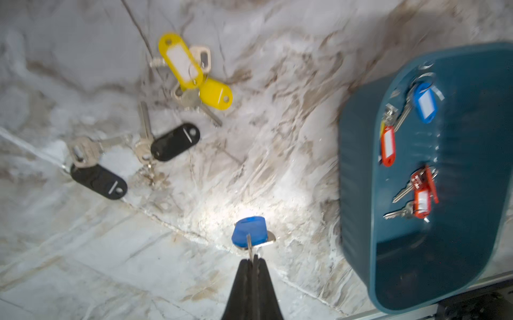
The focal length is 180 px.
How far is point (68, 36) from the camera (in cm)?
14.4
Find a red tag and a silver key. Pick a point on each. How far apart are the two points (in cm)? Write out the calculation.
Red tag: pixel (389, 136), depth: about 21.0 cm
Silver key: pixel (143, 146), depth: about 17.2 cm
Difference in the image plane: about 26.4 cm
Depth difference = 21.0 - 17.2 = 3.8 cm
Distance = sqrt(difference in the image plane^2 + depth difference^2) = sqrt(26.4^2 + 3.8^2) = 26.7 cm
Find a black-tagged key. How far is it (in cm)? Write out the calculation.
Location: (182, 138)
Edges: (152, 155), (198, 129)
Span in pixels = sqrt((198 - 152)^2 + (155 - 129)^2) = 53 px
Actual span: about 4.9 cm
Depth = focal length * actual span / span in pixels = 180 * 4.9 / 53 = 16.6 cm
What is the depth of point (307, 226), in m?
0.23
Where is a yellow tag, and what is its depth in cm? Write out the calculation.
Location: (175, 52)
Edges: (170, 67), (191, 54)
Span in pixels = sqrt((191 - 170)^2 + (67 - 54)^2) = 25 px
Actual span: about 2.1 cm
Depth = focal length * actual span / span in pixels = 180 * 2.1 / 25 = 15.1 cm
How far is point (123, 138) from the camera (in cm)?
16.7
